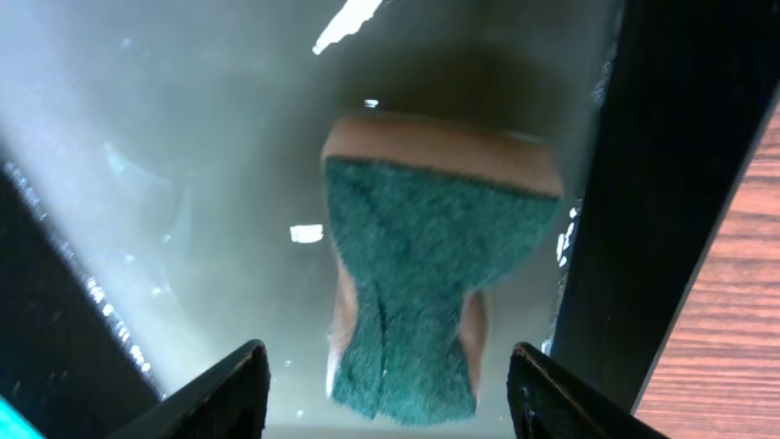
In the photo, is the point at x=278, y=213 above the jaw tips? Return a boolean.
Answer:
True
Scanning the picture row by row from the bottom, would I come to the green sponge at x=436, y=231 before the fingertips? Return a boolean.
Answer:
False
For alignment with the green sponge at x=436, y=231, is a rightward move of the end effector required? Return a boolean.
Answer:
True
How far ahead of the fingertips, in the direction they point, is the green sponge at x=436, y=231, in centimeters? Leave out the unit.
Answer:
0.6
